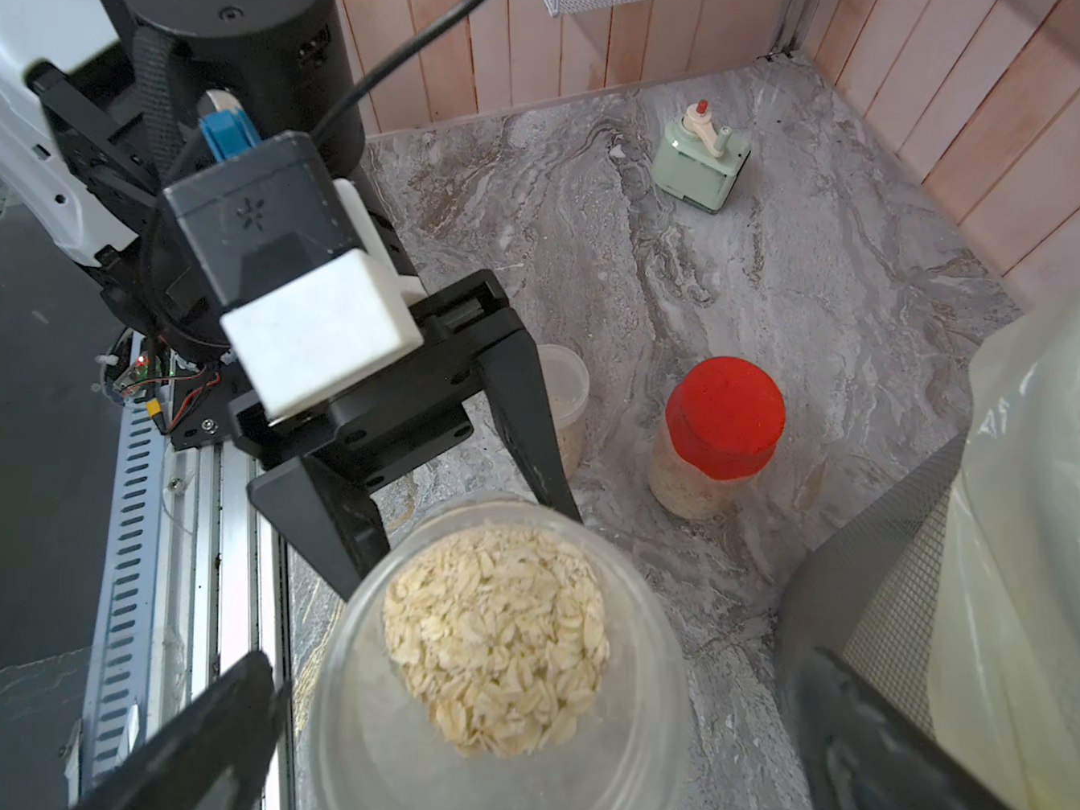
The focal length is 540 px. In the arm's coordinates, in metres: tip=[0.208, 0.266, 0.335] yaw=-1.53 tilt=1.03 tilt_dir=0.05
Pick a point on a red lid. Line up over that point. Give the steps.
Red lid: at (725, 413)
Going straight down, the gripper lands at: (546, 727)
Error right in the image ≈ 0.109 m
Error up in the image ≈ 0.153 m
Image right, in the arm's axes = (cos(yaw), sin(yaw)) = (cos(-1.53), sin(-1.53)) = (0.041, -0.999)
Image up, in the arm's axes = (-sin(yaw), cos(yaw)) = (0.999, 0.041)
Move = error right × image right + error up × image up = 0.109 × (0.041, -0.999) + 0.153 × (0.999, 0.041) = (0.157, -0.103) m
Target = tip + move = (0.208, 0.266) + (0.157, -0.103) = (0.365, 0.163) m
Length of the move = √(0.157² + (-0.103)²) = 0.188 m
Already lined up (within 0.02 m)? 0.188 ≥ 0.02, so no
